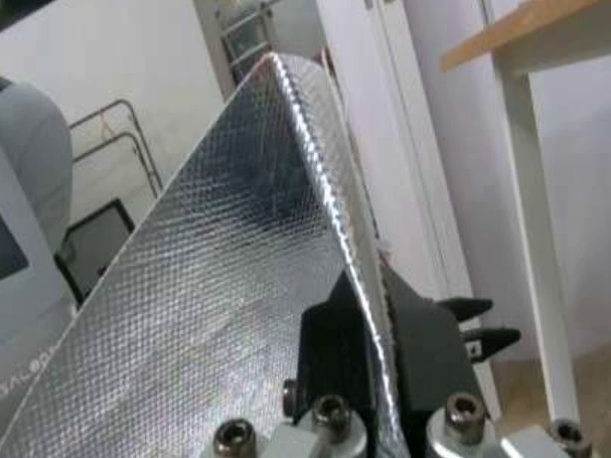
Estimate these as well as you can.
For the log: distance between the surface at (433, 219) and the surface at (178, 313)? Give it in centimetres. Just the number.
Answer:
102
For the log: distance between the surface at (499, 282) and the surface at (595, 359)? Give it in centimetres. Just the number.
Answer:
29
For the log: distance between the surface at (101, 62) and the surface at (308, 113)? Give it in centimetres. Just the number.
Answer:
330
depth from camera for the surface at (178, 313)
Give it in centimetres. Just the number.
Answer:
17
